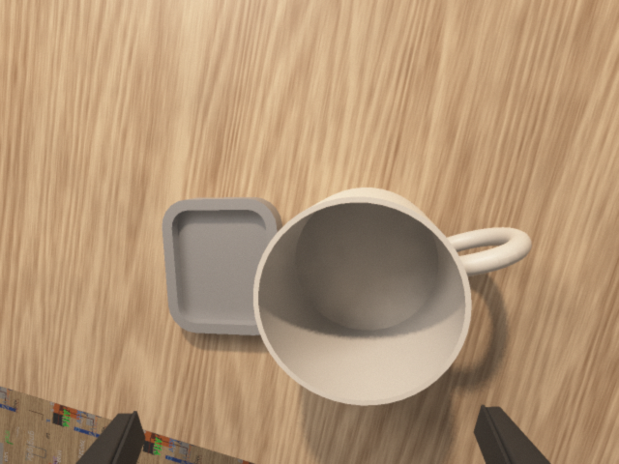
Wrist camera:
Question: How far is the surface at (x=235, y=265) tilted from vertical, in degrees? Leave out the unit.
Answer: 90

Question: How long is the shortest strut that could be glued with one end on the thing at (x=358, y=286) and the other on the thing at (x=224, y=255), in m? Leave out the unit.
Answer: 0.006

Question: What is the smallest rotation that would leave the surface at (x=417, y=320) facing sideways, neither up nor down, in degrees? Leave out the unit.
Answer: 1

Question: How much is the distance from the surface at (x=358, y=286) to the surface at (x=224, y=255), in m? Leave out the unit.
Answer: 0.091

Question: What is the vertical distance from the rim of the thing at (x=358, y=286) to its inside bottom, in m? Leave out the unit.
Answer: 0.083

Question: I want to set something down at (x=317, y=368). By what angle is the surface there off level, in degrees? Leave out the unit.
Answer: 90

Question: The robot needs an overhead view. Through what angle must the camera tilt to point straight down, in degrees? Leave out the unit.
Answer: 13

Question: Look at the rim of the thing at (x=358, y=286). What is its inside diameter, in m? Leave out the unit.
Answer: 0.092

